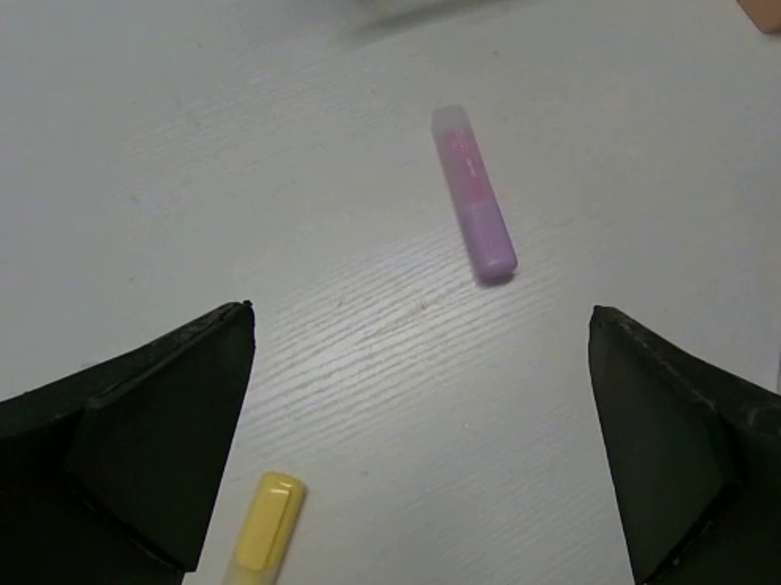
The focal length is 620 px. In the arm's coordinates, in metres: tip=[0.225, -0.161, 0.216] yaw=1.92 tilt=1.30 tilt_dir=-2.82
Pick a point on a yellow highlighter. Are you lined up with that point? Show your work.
Yellow highlighter: pixel (279, 500)
Going straight down, the gripper lands at: (407, 431)
Offset right in the picture ~ -0.065 m
Offset up in the picture ~ -0.036 m
Picture right, in the arm's axes = (cos(yaw), sin(yaw)) = (cos(1.92), sin(1.92)) = (-0.342, 0.940)
Picture up, in the arm's axes = (-sin(yaw), cos(yaw)) = (-0.940, -0.342)
Move = offset right * picture right + offset up * picture up = -0.065 * (-0.342, 0.940) + (-0.036) * (-0.940, -0.342) = (0.056, -0.049) m
New position = tip + move = (0.225, -0.161) + (0.056, -0.049) = (0.281, -0.210) m
Length of the move = sqrt(0.056**2 + (-0.049)**2) = 0.074 m
Lined up (within 0.02 m)? 0.074 >= 0.02, so no
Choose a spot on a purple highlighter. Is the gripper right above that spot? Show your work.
Purple highlighter: pixel (486, 234)
Going straight down, the gripper lands at: (407, 431)
Offset right in the picture ~ 0.043 m
Offset up in the picture ~ 0.109 m
Picture right, in the arm's axes = (cos(yaw), sin(yaw)) = (cos(1.92), sin(1.92)) = (-0.342, 0.940)
Picture up, in the arm's axes = (-sin(yaw), cos(yaw)) = (-0.940, -0.342)
Move = offset right * picture right + offset up * picture up = 0.043 * (-0.342, 0.940) + 0.109 * (-0.940, -0.342) = (-0.117, 0.003) m
New position = tip + move = (0.225, -0.161) + (-0.117, 0.003) = (0.108, -0.158) m
Length of the move = sqrt((-0.117)**2 + 0.003**2) = 0.117 m
Lined up (within 0.02 m)? 0.117 >= 0.02, so no
